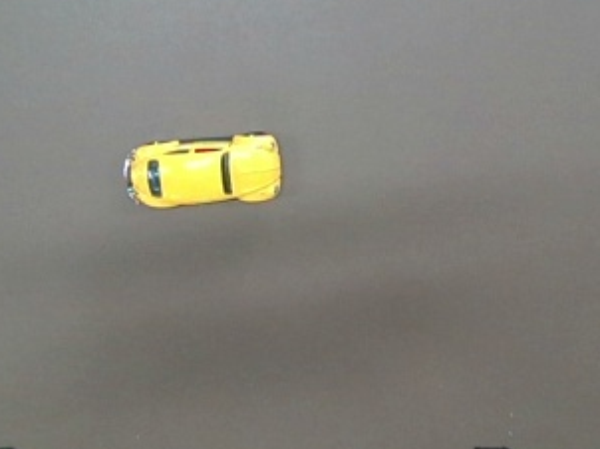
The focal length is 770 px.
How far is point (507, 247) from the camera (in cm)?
57.9
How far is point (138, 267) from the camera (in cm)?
57.0
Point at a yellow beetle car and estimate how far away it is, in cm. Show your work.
Location: (185, 171)
Opposite edges: (124, 175), (280, 165)
Span in pixels = √((280 − 124)² + (175 − 165)²) = 156 px
Physical span ≈ 11.2 cm
Distance from the camera = focal length × physical span ÷ span in pixels = 770 × 11.2 ÷ 156 = 55.3 cm
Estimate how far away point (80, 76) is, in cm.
54.7
